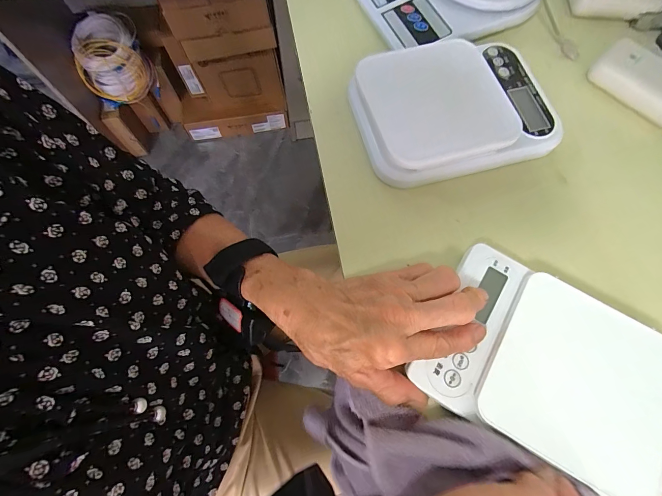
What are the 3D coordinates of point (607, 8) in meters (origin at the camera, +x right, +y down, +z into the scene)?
(0.329, -0.285, 0.392)

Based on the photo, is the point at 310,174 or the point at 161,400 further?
the point at 310,174

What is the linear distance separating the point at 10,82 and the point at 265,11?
2.669 feet

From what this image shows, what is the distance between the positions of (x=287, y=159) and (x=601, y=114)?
0.994 m

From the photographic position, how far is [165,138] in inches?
50.05

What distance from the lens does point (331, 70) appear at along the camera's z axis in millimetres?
852

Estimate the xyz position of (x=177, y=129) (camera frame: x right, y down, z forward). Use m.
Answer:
(-0.585, -0.450, 1.252)

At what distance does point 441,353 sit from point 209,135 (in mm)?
1240

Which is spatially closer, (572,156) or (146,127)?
(572,156)

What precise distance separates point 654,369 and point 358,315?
8.71 inches

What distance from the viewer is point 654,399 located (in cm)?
23.5

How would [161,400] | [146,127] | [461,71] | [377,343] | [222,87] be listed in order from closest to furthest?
[377,343] → [161,400] → [461,71] → [222,87] → [146,127]

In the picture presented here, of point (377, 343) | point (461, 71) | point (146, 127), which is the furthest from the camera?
point (146, 127)

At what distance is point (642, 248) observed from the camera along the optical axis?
0.307 metres

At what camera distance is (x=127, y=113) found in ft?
3.736

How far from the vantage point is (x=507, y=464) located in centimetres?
21.8

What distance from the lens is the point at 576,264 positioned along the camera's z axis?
30.6 cm

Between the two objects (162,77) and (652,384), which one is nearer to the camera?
(652,384)

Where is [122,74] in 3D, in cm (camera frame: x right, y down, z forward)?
(-62.8, -52.1, 99.1)

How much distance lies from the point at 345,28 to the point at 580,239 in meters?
0.673

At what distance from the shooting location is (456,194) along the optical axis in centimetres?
32.2

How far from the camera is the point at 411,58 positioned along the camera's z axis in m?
0.335

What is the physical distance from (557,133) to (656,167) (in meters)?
0.110
